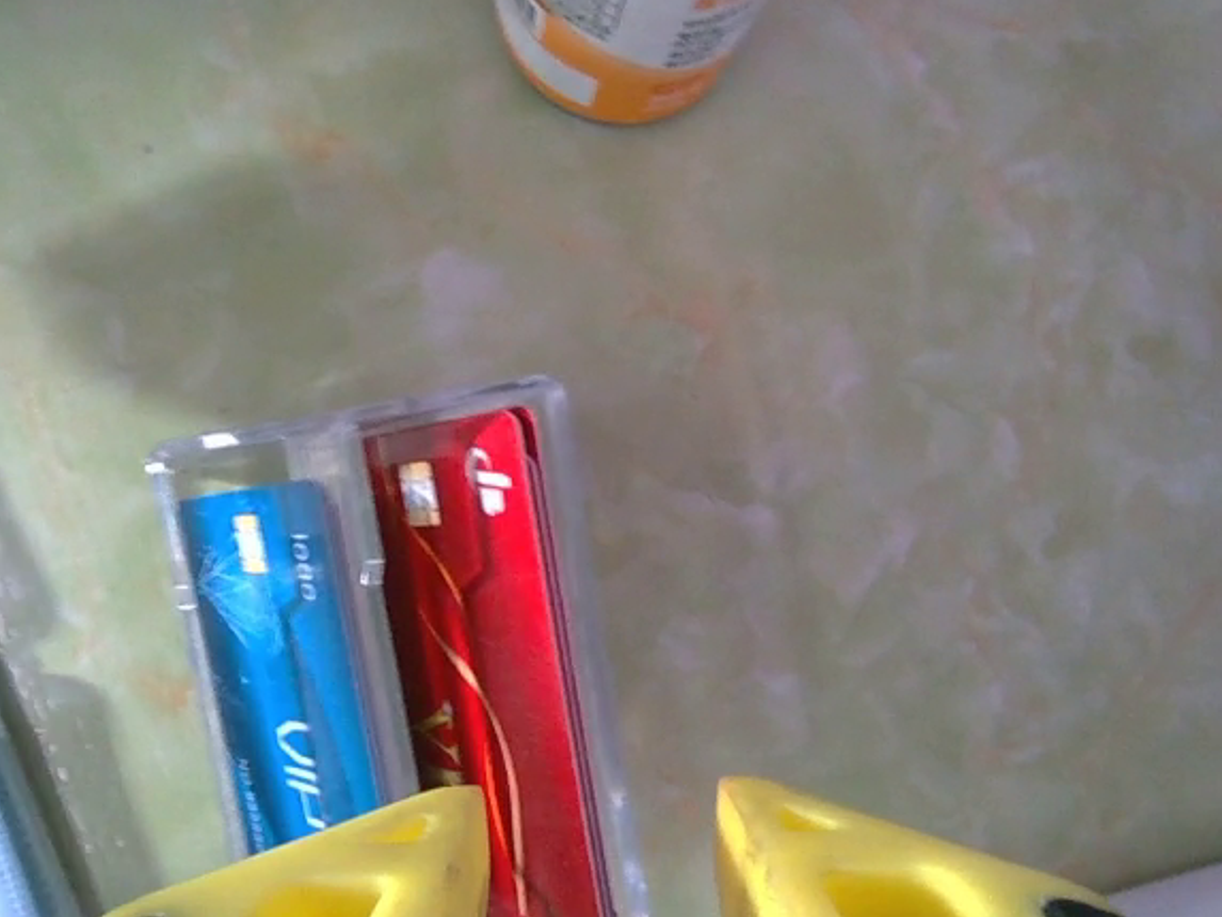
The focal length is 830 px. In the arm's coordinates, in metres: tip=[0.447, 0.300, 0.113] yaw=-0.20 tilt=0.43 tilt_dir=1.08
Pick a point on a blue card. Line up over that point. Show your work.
Blue card: at (282, 645)
Going straight down, the gripper lands at: (569, 727)
Offset right in the image ≈ -0.049 m
Offset up in the image ≈ 0.009 m
Image right, in the arm's axes = (cos(yaw), sin(yaw)) = (cos(-0.20), sin(-0.20)) = (0.980, -0.199)
Image up, in the arm's axes = (-sin(yaw), cos(yaw)) = (0.199, 0.980)
Move = offset right * image right + offset up * image up = -0.049 * (0.980, -0.199) + 0.009 * (0.199, 0.980) = (-0.046, 0.019) m
New position = tip + move = (0.447, 0.300) + (-0.046, 0.019) = (0.401, 0.319) m
Length of the move = sqrt((-0.046)^2 + 0.019^2) = 0.050 m
Lined up already (within 0.02 m)? 0.050 >= 0.02, so no
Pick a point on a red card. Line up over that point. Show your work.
Red card: at (495, 666)
Going straight down, the gripper lands at: (569, 727)
Offset right in the image ≈ -0.011 m
Offset up in the image ≈ 0.008 m
Image right, in the arm's axes = (cos(yaw), sin(yaw)) = (cos(-0.20), sin(-0.20)) = (0.980, -0.199)
Image up, in the arm's axes = (-sin(yaw), cos(yaw)) = (0.199, 0.980)
Move = offset right * image right + offset up * image up = -0.011 * (0.980, -0.199) + 0.008 * (0.199, 0.980) = (-0.009, 0.010) m
New position = tip + move = (0.447, 0.300) + (-0.009, 0.010) = (0.438, 0.310) m
Length of the move = sqrt((-0.009)^2 + 0.010^2) = 0.013 m
Lined up already (within 0.02 m)? 0.013 < 0.02, so yes
